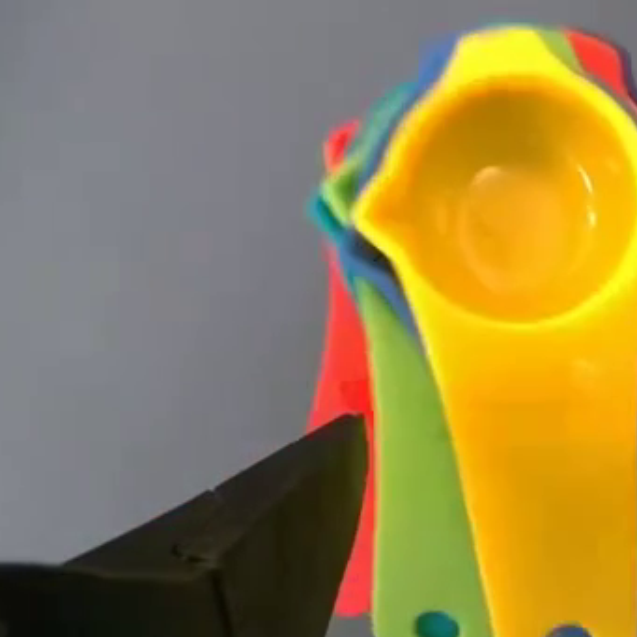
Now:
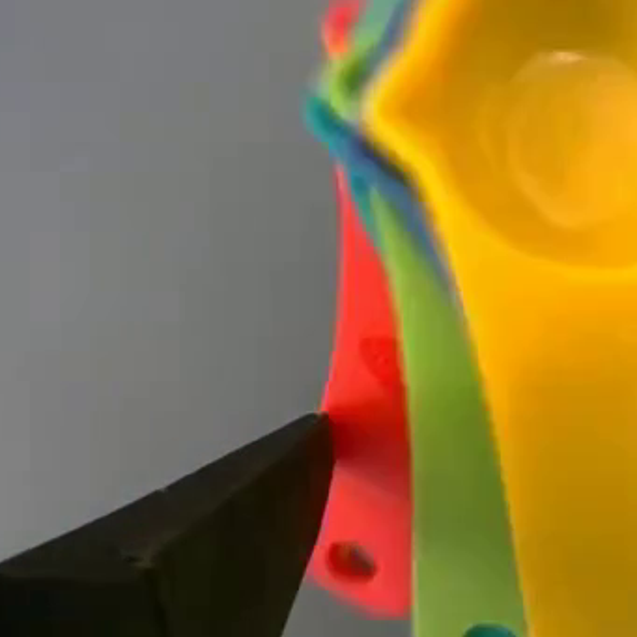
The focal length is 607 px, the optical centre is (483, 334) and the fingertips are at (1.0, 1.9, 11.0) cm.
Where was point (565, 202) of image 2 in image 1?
[502, 279]
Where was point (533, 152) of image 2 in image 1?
[478, 243]
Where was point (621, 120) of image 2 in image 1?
[539, 220]
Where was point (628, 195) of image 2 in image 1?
[546, 272]
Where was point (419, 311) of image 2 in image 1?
[389, 359]
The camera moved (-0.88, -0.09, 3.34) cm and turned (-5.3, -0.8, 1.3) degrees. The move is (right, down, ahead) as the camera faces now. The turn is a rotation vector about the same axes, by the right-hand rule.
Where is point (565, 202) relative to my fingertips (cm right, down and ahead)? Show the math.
Match in image 1: (502, 279)
Lens distortion: small
Corrected for the turn = (502, 279) rotated by (5.3, 0.8, -1.3) degrees = (509, 221)
Disparity in x = 509 - 565 = -56 px
Pixels from centre = 509 - 483 = 26 px
Depth = (focal length * move right - pixels from centre * move ahead) / disparity = (607 * (-0.88) - 26 * 3.34) / (-56) = (-534.16 - 86.84) / (-56) = -621 / (-56) = 11.1 cm
Right of the camera = (x - centre x) * depth / focal length = (565 - 483) * 11.1 / 607 = 1.5 cm
Down from the camera = (y - centre y) * depth / focal length = (202 - 334) * 11.1 / 607 = -2.4 cm
Offset = (right, down, depth) - fingertips = (1.5, -2.4, 11.1) - (1.0, 1.9, 11.0) = (0.5, -4.3, 0.1) cm
If I closed now, would that point be between the fingertips? no
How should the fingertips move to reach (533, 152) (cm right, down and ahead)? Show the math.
Match in image 1: (478, 243)
Lens distortion: small
Corrected for the turn = (478, 243) rotated by (5.3, 0.8, -1.3) degrees = (484, 185)
Disparity in x = 484 - 533 = -49 px
Pixels from centre = 484 - 483 = 1 px
Depth = (focal length * move right - pixels from centre * move ahead) / disparity = (607 * (-0.88) - 1 * 3.34) / (-49) = (-534.16 - 3.34) / (-49) = -537.5 / (-49) = 11.0 cm
Right of the camera = (x - centre x) * depth / focal length = (533 - 483) * 11.0 / 607 = 0.9 cm
Down from the camera = (y - centre y) * depth / focal length = (152 - 334) * 11.0 / 607 = -3.3 cm
Offset = (right, down, depth) - fingertips = (0.9, -3.3, 11.0) - (1.0, 1.9, 11.0) = (-0.1, -5.2, 0.0) cm
If I closed now, would that point be between the fingertips? no
